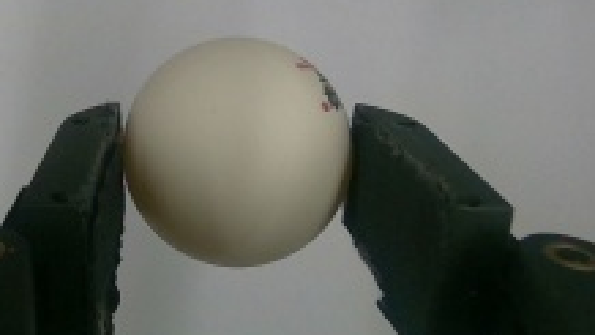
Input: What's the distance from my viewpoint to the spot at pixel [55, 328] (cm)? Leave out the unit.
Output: 7.2
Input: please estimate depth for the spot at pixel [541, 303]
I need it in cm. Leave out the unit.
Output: 6.6
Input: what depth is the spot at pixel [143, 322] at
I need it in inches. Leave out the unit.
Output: 10.7
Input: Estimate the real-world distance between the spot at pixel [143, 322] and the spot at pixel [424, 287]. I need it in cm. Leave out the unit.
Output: 22.0
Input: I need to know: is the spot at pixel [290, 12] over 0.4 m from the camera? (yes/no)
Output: No
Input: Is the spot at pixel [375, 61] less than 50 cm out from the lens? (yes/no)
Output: Yes
